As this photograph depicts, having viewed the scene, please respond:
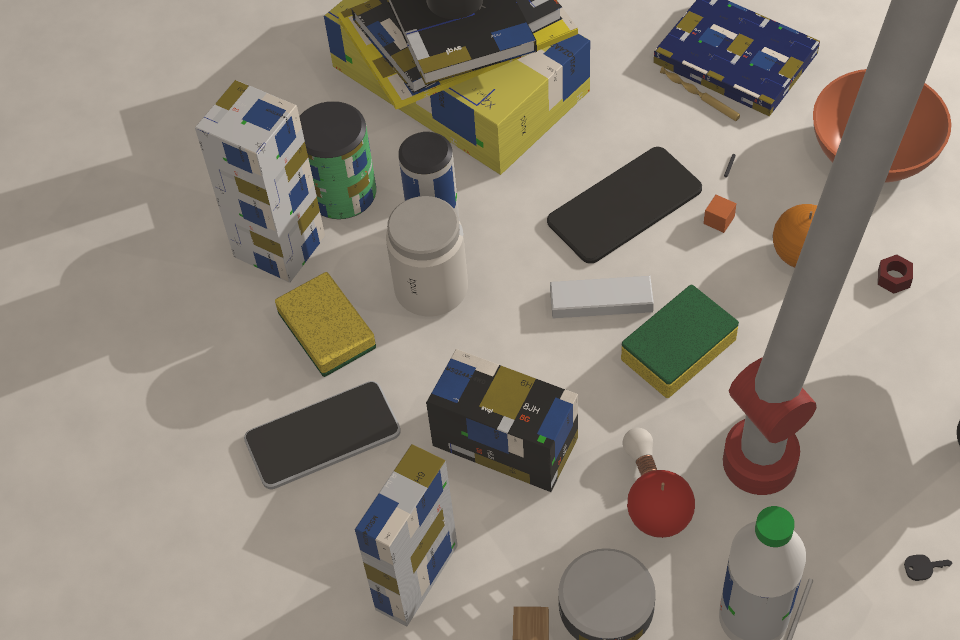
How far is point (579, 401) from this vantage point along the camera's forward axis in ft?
5.095

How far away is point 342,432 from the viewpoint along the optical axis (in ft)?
5.043

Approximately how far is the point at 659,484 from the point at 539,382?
0.143 metres

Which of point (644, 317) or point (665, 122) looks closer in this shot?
point (644, 317)

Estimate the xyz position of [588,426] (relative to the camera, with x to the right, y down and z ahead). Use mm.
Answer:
(104, 102, 1537)

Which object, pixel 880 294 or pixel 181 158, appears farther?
pixel 181 158

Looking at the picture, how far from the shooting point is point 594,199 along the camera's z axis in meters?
1.677

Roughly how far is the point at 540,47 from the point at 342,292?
0.340 meters

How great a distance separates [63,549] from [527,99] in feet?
2.114

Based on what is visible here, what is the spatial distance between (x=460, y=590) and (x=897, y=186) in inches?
25.07

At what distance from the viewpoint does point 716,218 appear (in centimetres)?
164.3

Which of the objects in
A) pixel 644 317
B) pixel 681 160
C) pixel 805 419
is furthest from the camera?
pixel 681 160

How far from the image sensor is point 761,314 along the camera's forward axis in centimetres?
159.8

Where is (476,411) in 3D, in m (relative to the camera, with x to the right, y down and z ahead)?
(-0.003, 0.083, 1.456)

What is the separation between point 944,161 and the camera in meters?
1.693

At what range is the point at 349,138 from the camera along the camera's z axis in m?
1.607

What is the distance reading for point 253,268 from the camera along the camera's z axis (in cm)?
166.0
